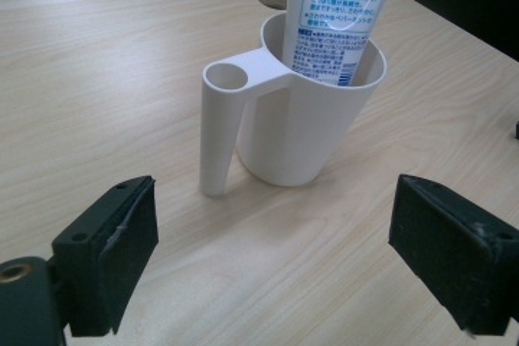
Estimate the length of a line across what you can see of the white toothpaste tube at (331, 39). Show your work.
Real span ~ 4.3 cm
Edge pixels: (284, 35), (364, 43)
Span in the image = sqrt((364 - 284)**2 + (43 - 35)**2) = 80 px
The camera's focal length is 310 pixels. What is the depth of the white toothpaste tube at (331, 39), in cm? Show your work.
Depth = focal length * real span / span in the image = 310 * 4.3 / 80 = 16.7 cm
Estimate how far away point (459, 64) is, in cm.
40.1
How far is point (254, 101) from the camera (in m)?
0.184
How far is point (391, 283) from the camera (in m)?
0.206
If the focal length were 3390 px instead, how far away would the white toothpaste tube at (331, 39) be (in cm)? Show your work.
Depth = focal length * real span / span in the image = 3390 * 4.3 / 80 = 182.2 cm
